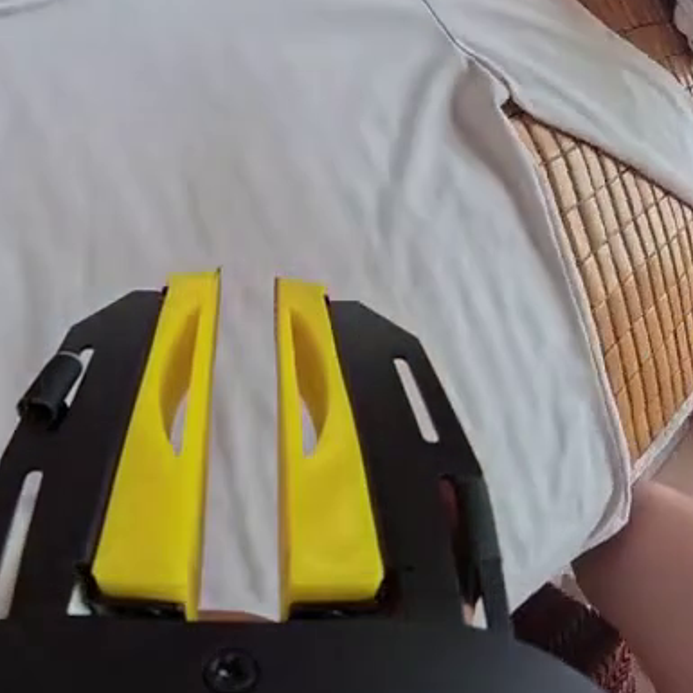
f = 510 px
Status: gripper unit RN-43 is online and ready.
Q: If you stretched a string from the point at column 310, row 74 straight to the point at column 501, row 458, how long would it be (centimetres)?
A: about 29.3 cm
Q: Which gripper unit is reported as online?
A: Unit RN-43
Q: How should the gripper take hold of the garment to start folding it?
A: Pinch the fabric gently at an edge, such as the hem or a cuff, and lift it slowly so it doesn't bunch up.
Q: Roughly how far is the point at column 436, row 564 from the flat white long-sleeved cotton shirt located at column 135, row 112 in the actual scene (centimetres)?
A: about 25.3 cm
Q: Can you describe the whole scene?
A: A pale long-sleeved shirt is spread out on a tan surface with a woven, grid-like pattern. A black gripper with yellow fingers reaches over it from the bottom of the view. Part of a person's bare skin shows at the lower right, beside some dark reddish patterned fabric.
Q: What's farther from the viewpoint: the point at column 137, row 555 or the flat white long-sleeved cotton shirt located at column 135, row 112?
A: the flat white long-sleeved cotton shirt located at column 135, row 112
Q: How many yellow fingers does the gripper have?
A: The gripper has two yellow fingers.
